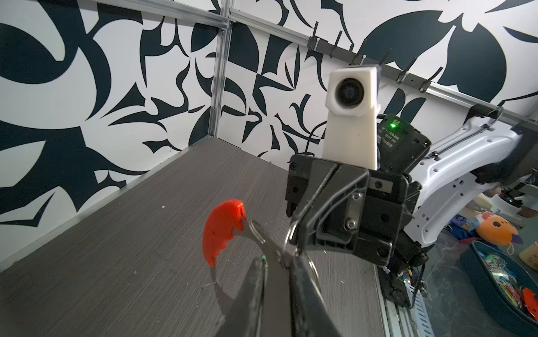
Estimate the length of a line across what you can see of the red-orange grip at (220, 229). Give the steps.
Physical span ≈ 2.4 cm
Edges: (207, 219), (232, 238)
Span in pixels = √((232 − 207)² + (238 − 219)²) = 31 px
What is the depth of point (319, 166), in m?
0.154
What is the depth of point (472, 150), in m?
0.280
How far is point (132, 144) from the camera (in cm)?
51.6
